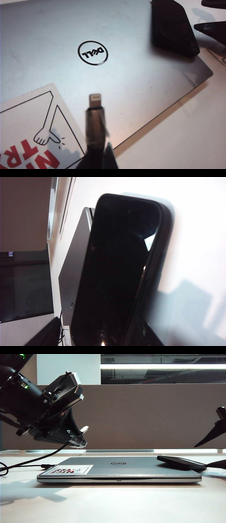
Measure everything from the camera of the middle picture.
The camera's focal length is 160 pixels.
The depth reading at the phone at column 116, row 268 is 0.125 m.
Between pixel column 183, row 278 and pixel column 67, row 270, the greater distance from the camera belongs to pixel column 67, row 270.
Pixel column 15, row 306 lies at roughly 2.323 m from the camera.
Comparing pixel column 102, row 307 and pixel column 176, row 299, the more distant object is pixel column 102, row 307.
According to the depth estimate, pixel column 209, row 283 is 0.080 m from the camera.
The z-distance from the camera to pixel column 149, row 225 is 0.098 m.
